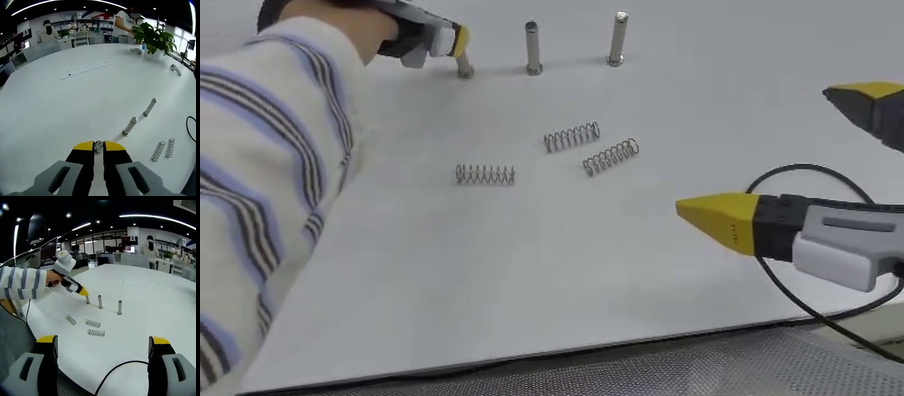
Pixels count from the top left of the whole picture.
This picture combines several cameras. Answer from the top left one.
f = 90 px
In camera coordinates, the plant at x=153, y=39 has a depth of 415 mm.
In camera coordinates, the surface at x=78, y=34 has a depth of 2157 mm.
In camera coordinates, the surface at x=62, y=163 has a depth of 49 mm.
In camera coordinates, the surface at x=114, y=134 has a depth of 173 mm.
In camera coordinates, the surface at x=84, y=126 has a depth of 189 mm.
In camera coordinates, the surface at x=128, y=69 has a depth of 399 mm.
